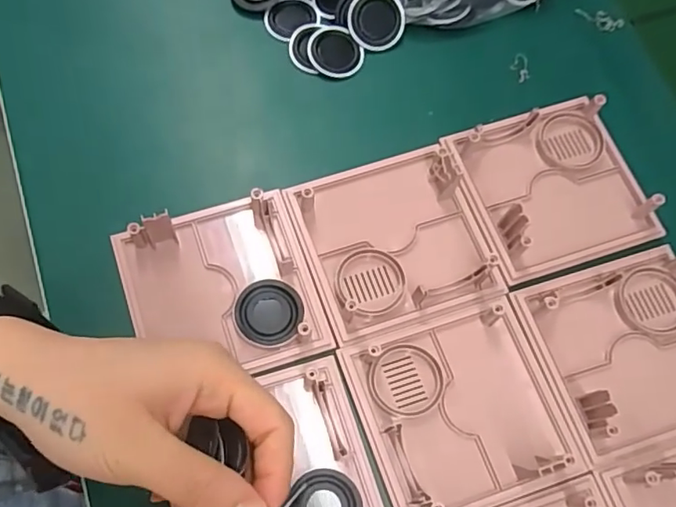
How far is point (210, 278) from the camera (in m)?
0.316
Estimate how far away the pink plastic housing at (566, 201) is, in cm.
34.5
